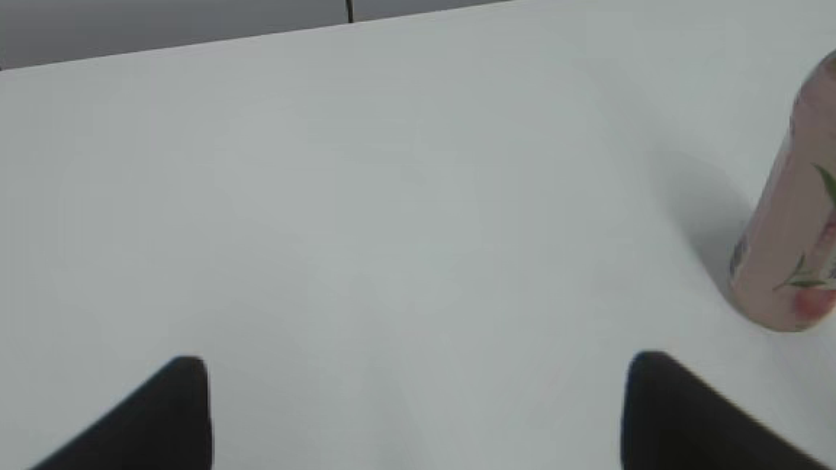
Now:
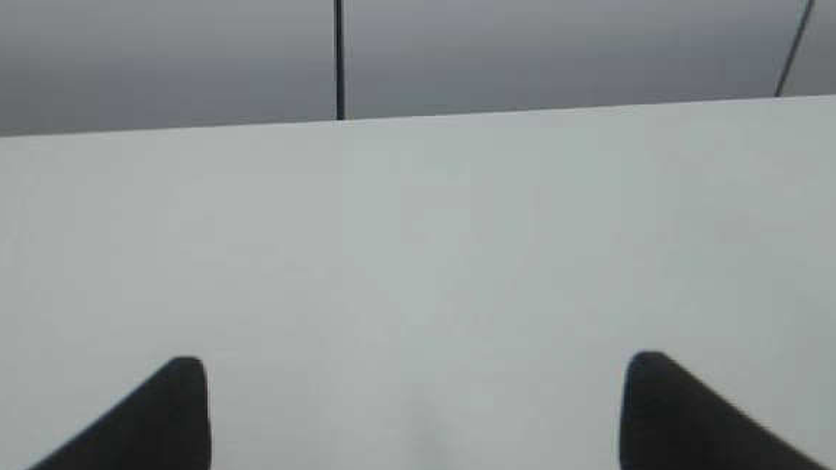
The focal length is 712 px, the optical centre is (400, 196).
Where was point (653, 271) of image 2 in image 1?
[553, 103]
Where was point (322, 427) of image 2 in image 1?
[383, 185]
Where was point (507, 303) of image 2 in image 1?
[472, 126]
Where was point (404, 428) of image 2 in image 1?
[422, 182]
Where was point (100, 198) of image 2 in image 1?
[236, 90]
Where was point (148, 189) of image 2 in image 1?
[262, 83]
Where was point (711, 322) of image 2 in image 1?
[580, 126]
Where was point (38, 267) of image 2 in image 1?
[218, 128]
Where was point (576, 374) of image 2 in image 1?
[507, 154]
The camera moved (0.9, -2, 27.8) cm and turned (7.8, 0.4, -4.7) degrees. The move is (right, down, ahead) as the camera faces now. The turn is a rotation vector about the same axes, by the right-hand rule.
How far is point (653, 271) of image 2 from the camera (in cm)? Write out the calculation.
In image 1: (553, 103)
Lens distortion: small
Without the rotation = (553, 103) rotated by (-7.8, -0.4, 4.7) degrees = (550, 213)
Shift in x = 550 - 653 = -103 px
Pixels from centre = 550 - 400 = 150 px
Depth = (focal length * move right - pixels from centre * move ahead) / shift = (712 * 0.9 - 150 * 27.8) / (-103) = (640.8 - 4170) / (-103) = -3529.2 / (-103) = 34.3 cm
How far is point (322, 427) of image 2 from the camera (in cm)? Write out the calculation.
In image 1: (383, 185)
Lens distortion: small
Without the rotation = (383, 185) rotated by (-7.8, -0.4, 4.7) degrees = (375, 281)
Shift in y = 281 - 427 = -146 px
Pixels from centre = 281 - 196 = 85 px
Depth = (focal length * move down - pixels from centre * move ahead) / shift = (712 * (-2) - 85 * 27.8) / (-146) = (-1424 - 2363) / (-146) = -3787 / (-146) = 25.9 cm
